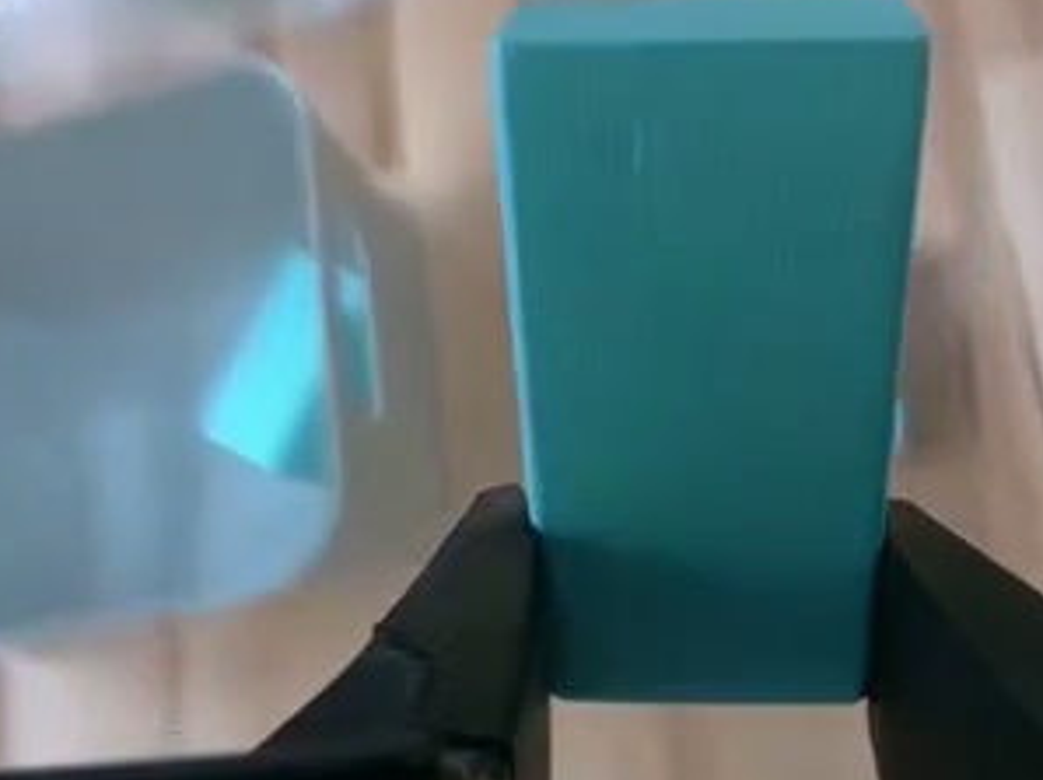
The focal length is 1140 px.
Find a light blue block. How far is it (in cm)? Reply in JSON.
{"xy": [712, 113], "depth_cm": 8.0}
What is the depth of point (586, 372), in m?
0.089
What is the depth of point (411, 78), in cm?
37.9
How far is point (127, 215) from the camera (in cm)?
37.8
